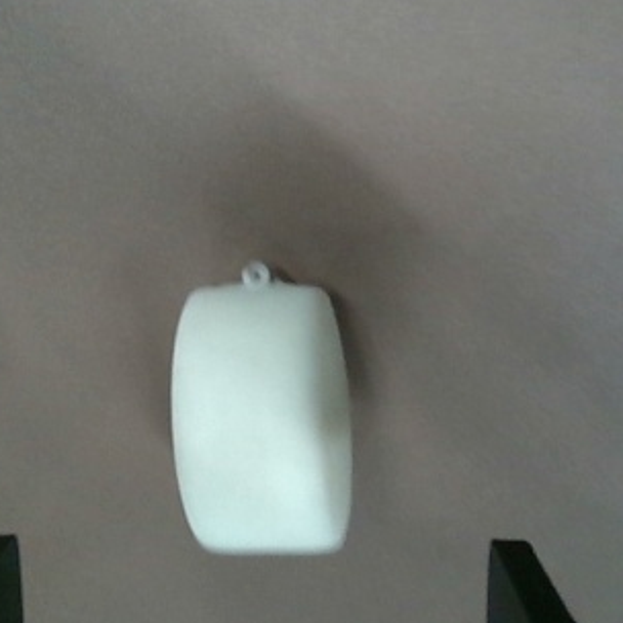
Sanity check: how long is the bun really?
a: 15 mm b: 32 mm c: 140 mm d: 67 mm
d
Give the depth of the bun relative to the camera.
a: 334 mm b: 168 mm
b
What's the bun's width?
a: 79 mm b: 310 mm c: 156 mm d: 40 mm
d
